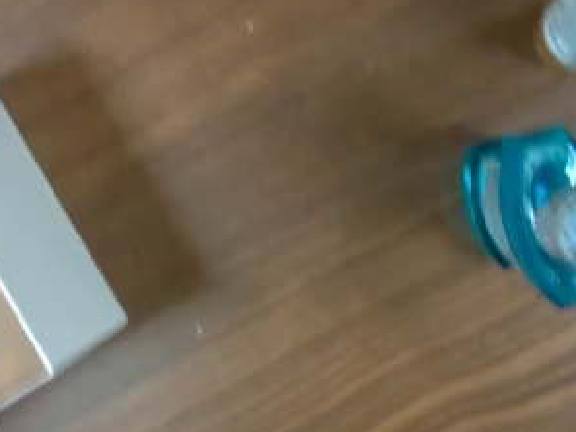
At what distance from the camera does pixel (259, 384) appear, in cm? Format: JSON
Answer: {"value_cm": 41.3}
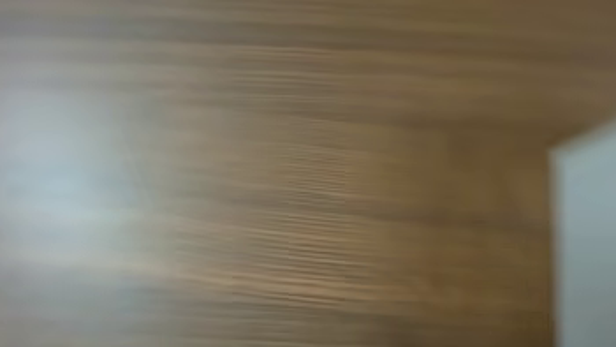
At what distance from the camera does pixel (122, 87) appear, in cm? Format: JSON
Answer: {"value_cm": 32.1}
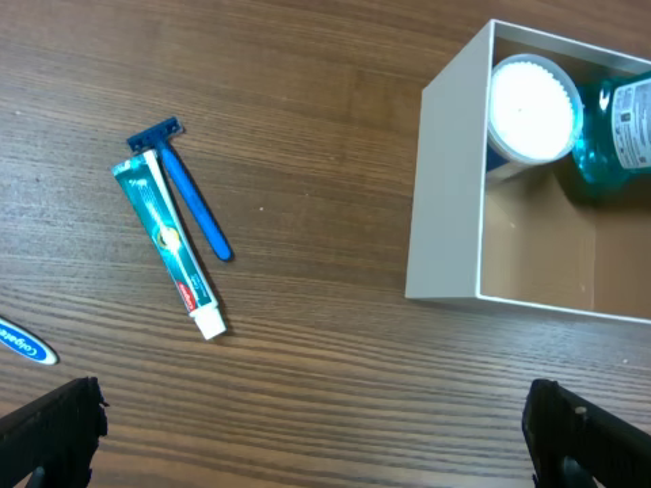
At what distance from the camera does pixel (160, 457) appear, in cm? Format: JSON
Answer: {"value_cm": 30.3}
